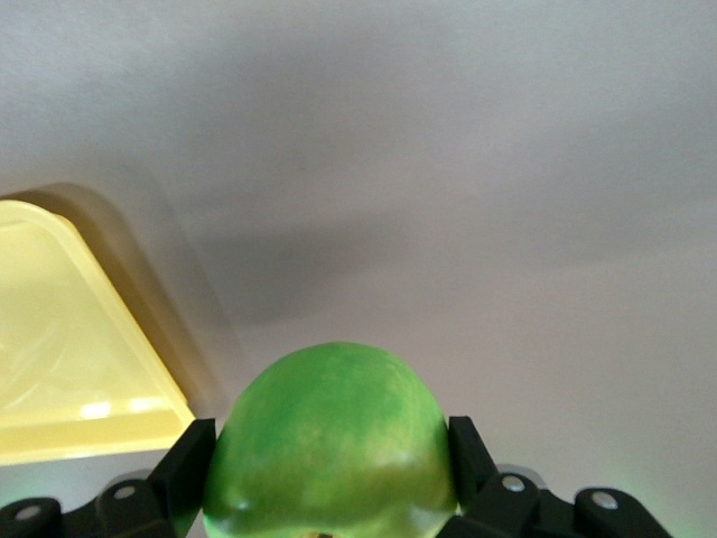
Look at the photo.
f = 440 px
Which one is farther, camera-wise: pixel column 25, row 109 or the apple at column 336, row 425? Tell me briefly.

Pixel column 25, row 109.

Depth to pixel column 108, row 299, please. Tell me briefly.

Close to 12.6 inches.

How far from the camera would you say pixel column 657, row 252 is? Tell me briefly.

12.1 inches, roughly.

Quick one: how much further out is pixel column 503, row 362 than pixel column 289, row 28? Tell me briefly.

5.1 inches more distance.

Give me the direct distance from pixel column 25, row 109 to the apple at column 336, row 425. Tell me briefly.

Estimated: 11.7 inches.

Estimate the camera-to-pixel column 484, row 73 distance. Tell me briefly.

Roughly 9.8 inches.

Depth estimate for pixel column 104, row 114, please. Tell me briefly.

Depth: 10.8 inches.

